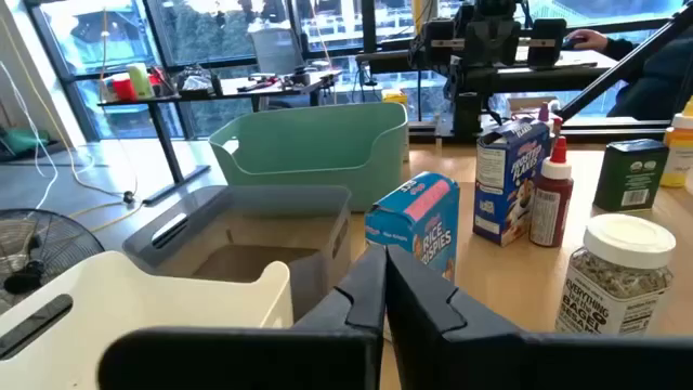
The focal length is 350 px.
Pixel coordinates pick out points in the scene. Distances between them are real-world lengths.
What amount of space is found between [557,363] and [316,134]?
58.9cm

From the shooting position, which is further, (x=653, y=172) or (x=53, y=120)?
(x=53, y=120)

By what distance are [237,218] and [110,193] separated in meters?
3.01

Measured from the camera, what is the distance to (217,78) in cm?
215.7

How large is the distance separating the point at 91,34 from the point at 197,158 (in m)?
1.79

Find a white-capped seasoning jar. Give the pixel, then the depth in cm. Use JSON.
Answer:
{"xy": [617, 270], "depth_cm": 21.1}

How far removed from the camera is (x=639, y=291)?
0.691 feet

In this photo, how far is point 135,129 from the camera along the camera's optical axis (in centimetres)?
377.8

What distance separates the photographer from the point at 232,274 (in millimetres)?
396

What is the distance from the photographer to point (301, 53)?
3.34 metres

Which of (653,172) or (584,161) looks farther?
(584,161)

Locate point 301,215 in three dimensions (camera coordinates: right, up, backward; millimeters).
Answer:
(-58, -20, -427)

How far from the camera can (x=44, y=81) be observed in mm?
3559

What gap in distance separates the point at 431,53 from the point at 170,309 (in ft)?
1.62

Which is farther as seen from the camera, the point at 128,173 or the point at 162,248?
the point at 128,173

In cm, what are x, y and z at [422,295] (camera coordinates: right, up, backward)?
(1.5, -2.0, -7.2)

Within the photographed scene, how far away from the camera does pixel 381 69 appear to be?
3.822ft

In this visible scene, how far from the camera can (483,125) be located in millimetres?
725
